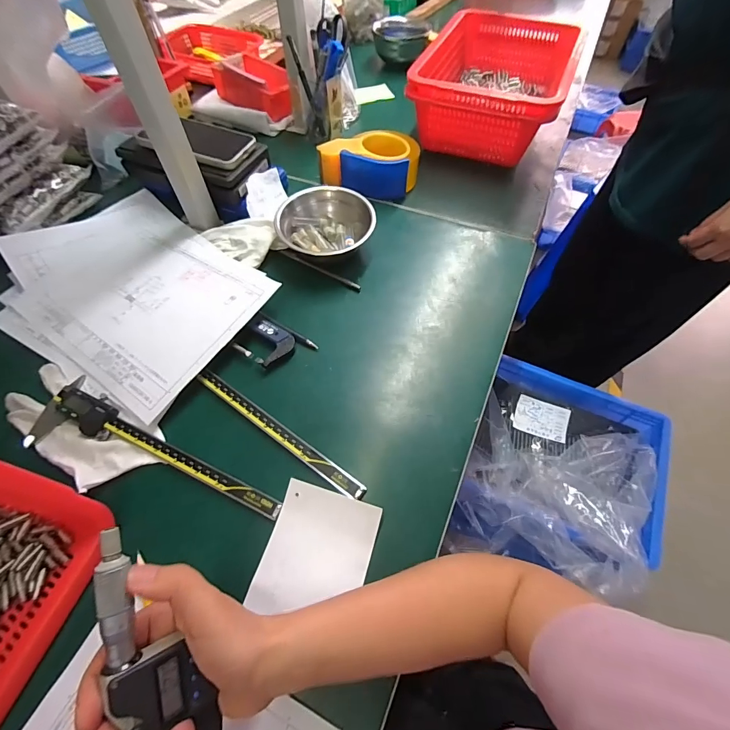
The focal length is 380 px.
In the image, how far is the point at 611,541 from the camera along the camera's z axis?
0.540m

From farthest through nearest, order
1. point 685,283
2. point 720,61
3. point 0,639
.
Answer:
point 685,283
point 720,61
point 0,639

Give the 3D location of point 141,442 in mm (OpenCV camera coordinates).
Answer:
(-225, 78, 380)

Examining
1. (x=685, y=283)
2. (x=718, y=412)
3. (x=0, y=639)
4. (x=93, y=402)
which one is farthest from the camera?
(x=718, y=412)

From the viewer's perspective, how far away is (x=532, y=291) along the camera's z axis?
124.4 cm

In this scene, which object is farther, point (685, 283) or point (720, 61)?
point (685, 283)

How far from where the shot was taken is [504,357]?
0.794 metres

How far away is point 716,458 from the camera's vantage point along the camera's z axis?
1373 mm

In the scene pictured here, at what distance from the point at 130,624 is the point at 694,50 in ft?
2.586

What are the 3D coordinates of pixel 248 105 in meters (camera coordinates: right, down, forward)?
(-0.210, -0.470, 0.681)

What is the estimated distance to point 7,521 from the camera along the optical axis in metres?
0.318

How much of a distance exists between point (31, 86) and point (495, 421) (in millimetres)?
907

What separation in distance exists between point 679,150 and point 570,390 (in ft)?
1.423

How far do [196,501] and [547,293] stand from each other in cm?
96.7

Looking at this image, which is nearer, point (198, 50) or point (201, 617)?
point (201, 617)

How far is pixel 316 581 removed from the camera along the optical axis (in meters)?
0.319

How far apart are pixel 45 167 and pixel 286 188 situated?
0.320m

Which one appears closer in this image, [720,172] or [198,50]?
[720,172]

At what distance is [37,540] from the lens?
0.318 meters

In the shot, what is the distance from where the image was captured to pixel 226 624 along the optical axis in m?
0.215

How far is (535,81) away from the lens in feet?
2.318

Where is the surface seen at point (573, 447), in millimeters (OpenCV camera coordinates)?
(403, 160, 730)

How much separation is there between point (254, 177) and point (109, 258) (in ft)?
0.741
